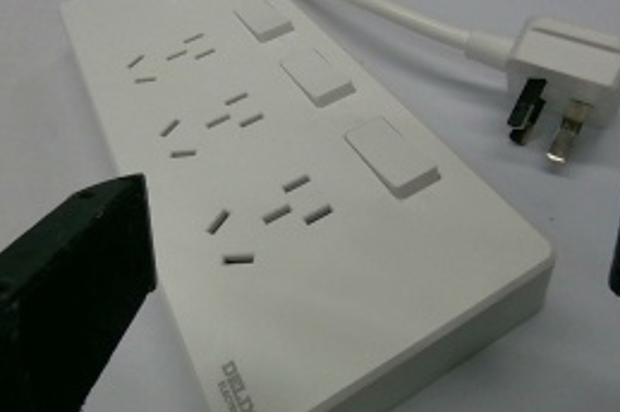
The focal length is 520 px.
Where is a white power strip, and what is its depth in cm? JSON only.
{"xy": [355, 264], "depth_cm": 12.3}
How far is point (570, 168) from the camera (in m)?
0.166
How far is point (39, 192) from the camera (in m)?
0.188
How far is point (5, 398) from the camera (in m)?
0.061
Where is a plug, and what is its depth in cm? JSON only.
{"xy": [568, 63], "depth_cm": 15.3}
